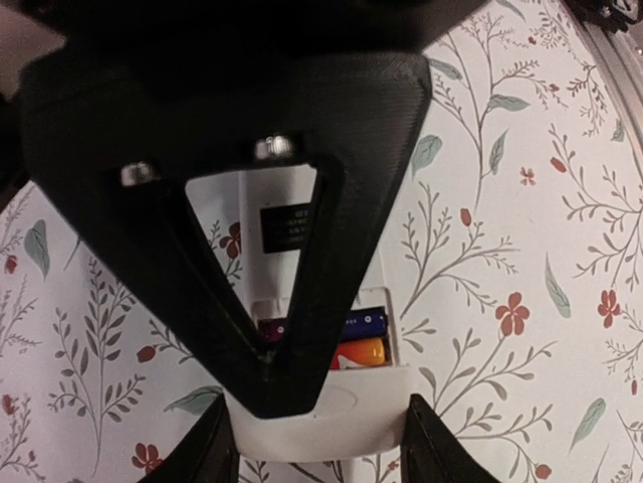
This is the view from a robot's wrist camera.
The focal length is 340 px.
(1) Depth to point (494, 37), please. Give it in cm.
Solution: 17.8 centimeters
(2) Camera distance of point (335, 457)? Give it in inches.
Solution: 3.3 inches
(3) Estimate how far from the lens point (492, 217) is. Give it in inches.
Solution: 5.6 inches
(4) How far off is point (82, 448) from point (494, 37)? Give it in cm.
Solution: 32.6 centimeters
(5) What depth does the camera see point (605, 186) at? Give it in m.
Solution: 0.147 meters
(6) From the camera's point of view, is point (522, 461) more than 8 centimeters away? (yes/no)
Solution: Yes
